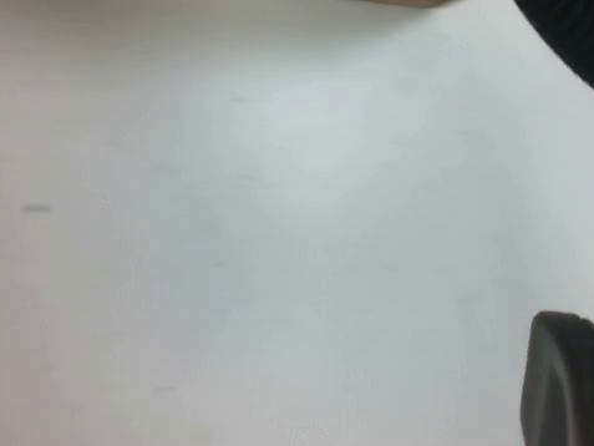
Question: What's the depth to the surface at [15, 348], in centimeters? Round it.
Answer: 28 cm.

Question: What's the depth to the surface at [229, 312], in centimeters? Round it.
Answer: 35 cm.

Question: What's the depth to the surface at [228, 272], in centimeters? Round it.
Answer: 35 cm.

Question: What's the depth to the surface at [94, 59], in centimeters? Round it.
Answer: 33 cm.

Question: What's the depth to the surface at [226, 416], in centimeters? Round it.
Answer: 34 cm.

